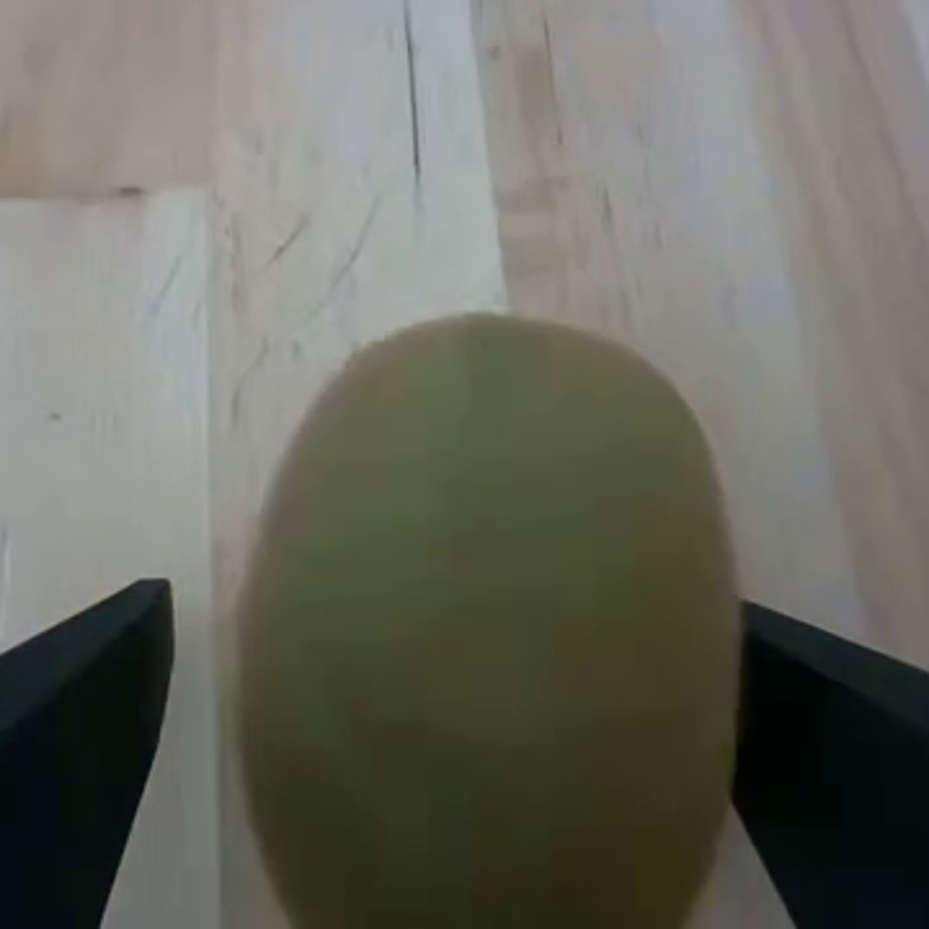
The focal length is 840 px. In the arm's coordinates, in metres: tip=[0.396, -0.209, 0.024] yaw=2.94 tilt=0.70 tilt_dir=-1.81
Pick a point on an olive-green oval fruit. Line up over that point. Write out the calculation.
Olive-green oval fruit: at (491, 641)
Where the gripper would land: (430, 618)
Gap right in the picture ≈ 0.003 m
Gap up in the picture ≈ -0.008 m
Picture right, in the arm's axes = (cos(yaw), sin(yaw)) = (cos(2.94), sin(2.94)) = (-0.980, 0.200)
Picture up, in the arm's axes = (-sin(yaw), cos(yaw)) = (-0.200, -0.980)
Move = gap right · picture right + gap up · picture up = 0.003 · (-0.980, 0.200) + (-0.008) · (-0.200, -0.980) = (-0.001, 0.008) m
Goal = tip + move = (0.396, -0.209) + (-0.001, 0.008) = (0.395, -0.201) m
Distance to move = √((-0.001)² + 0.008²) = 0.008 m
Lined up before moving (within 0.02 m)? 0.008 < 0.02, so yes
